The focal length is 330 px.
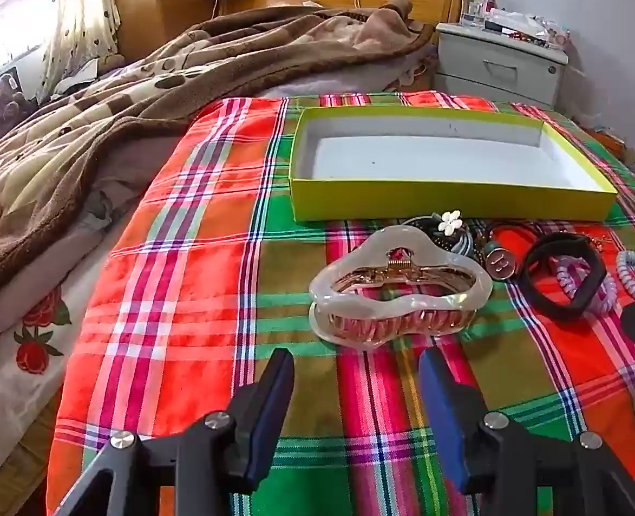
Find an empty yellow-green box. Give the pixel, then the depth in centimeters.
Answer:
(447, 198), 21.4 centimeters

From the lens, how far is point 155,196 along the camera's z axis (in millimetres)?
278

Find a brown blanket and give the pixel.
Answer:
(90, 125)

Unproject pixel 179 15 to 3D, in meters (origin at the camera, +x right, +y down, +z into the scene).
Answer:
(-0.845, -1.402, 1.439)

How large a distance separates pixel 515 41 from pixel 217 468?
1059 mm

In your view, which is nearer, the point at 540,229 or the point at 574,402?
the point at 574,402

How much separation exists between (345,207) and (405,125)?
160 millimetres

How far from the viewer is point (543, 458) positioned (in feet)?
0.19

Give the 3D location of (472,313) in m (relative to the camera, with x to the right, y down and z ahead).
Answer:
(0.072, 0.026, 0.143)

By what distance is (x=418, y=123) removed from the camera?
1.049 feet

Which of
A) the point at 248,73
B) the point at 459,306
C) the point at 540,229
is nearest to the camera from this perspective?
the point at 459,306

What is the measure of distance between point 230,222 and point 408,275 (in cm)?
13.7

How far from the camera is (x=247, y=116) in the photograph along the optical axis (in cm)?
38.4

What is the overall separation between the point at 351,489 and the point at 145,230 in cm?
22.8

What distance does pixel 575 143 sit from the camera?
325mm

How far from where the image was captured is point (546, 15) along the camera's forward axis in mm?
810

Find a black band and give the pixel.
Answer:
[563, 282]

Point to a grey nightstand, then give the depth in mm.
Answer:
(501, 60), 724 mm

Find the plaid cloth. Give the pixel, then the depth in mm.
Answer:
[187,277], 202 mm

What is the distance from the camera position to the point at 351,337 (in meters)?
0.15

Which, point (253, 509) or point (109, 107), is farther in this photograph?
point (109, 107)

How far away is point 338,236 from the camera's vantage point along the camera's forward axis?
0.723ft
